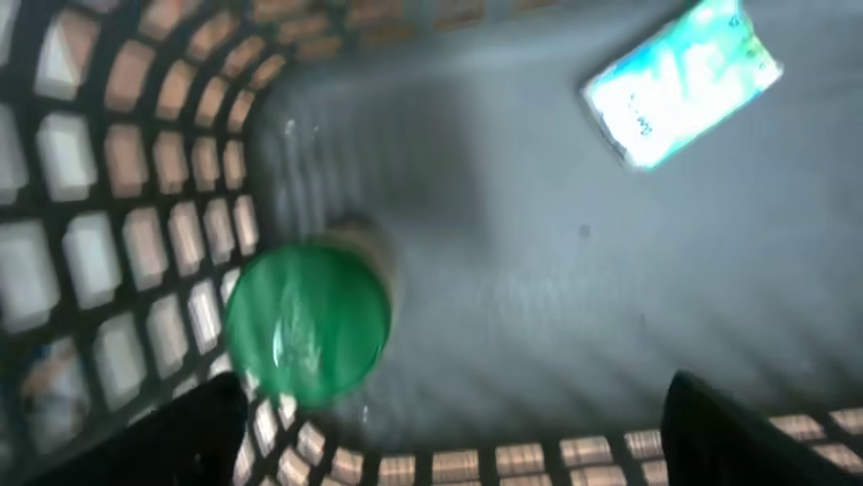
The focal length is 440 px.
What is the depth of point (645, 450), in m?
0.235
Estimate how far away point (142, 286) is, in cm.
16.2
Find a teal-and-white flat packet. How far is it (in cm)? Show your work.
Position in the image: (682, 83)
Opposite edges: (650, 37), (713, 126)
Size in pixels = sqrt((713 - 650)^2 + (126 - 37)^2) = 109 px
Real size: about 5.3 cm
Distance = focal length * real size / size in pixels = 440 * 5.3 / 109 = 21.4 cm
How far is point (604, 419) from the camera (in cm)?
26.0
